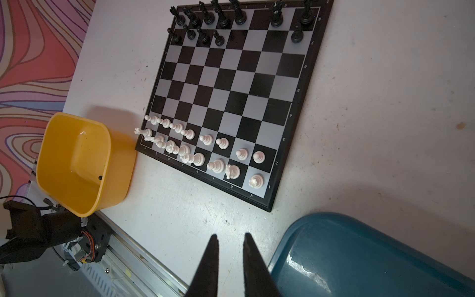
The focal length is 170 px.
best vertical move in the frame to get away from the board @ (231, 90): down
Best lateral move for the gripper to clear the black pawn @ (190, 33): right.
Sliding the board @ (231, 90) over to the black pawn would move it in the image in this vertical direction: up.
